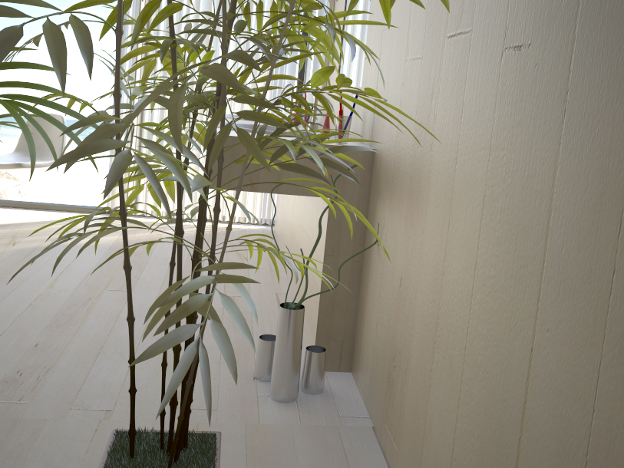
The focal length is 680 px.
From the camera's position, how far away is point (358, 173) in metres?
2.24

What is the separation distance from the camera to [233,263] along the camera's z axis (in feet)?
3.26

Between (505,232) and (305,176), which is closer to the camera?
(505,232)

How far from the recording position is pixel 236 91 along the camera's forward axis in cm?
114

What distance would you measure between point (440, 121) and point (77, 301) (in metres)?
1.90

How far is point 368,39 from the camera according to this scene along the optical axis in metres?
2.46

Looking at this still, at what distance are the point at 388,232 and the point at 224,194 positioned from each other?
2.86 metres

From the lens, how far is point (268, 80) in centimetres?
97

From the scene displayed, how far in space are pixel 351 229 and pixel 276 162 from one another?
40.1 inches

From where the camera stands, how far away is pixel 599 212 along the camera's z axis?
0.85 metres

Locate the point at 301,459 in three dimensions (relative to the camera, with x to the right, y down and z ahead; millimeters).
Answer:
(-26, 574, 1792)

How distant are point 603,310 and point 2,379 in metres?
1.83

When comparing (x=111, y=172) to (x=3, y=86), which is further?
(x=3, y=86)

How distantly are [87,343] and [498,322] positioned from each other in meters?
1.70

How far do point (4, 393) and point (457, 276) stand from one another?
4.53ft

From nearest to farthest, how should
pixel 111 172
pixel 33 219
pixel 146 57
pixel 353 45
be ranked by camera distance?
pixel 111 172 < pixel 353 45 < pixel 146 57 < pixel 33 219

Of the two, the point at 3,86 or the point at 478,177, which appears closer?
the point at 3,86

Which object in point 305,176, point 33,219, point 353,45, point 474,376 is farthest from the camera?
point 33,219

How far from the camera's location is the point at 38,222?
4281 millimetres

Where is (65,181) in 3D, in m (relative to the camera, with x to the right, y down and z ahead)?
(-5.20, -1.12, 14.53)

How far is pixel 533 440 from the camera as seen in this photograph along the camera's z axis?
39.6 inches

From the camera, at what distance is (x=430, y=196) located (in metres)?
1.58

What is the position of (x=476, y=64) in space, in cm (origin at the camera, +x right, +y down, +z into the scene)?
(33, -34, 132)
